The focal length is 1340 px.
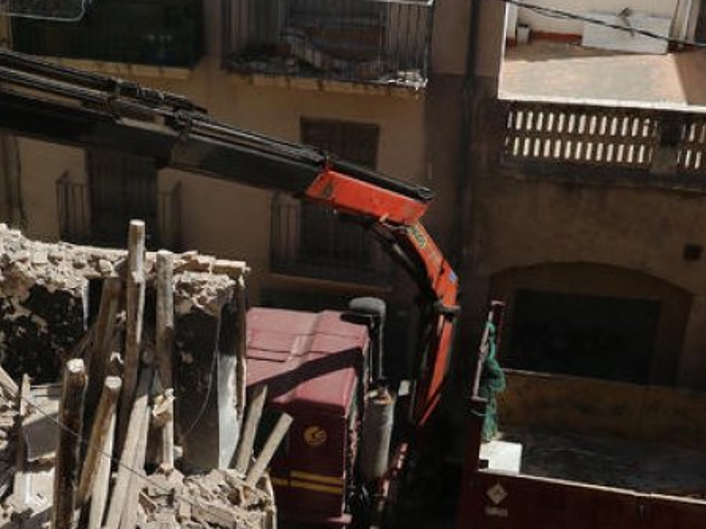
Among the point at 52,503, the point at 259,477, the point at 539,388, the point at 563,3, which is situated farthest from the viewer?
the point at 563,3

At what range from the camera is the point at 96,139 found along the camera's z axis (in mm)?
12674

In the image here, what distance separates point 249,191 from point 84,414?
25.2ft

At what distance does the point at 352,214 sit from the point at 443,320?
2.16 m

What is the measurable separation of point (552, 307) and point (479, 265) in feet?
4.50

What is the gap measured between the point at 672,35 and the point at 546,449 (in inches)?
303

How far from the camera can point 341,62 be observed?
18.8 meters

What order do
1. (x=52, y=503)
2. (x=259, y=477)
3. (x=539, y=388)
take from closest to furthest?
(x=52, y=503) → (x=259, y=477) → (x=539, y=388)

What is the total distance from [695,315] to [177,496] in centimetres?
968

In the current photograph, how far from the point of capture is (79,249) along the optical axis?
14060mm

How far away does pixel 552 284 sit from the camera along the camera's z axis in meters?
20.3

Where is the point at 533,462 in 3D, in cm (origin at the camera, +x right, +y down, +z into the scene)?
(229, 255, 1748)

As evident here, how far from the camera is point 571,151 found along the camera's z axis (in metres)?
19.2

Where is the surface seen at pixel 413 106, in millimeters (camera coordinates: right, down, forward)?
(835, -2244, 19302)

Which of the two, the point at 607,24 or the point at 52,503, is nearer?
the point at 52,503

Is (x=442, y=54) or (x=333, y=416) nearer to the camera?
(x=333, y=416)

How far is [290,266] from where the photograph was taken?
2039 centimetres

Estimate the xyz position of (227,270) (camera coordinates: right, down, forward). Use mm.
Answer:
(-1279, 56, 13557)

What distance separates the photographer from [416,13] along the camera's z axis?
18.7m

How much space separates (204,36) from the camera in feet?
63.4

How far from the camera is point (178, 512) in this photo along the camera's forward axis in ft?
42.6

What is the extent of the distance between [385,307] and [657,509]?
5.64 meters

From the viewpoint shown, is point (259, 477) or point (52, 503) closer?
point (52, 503)
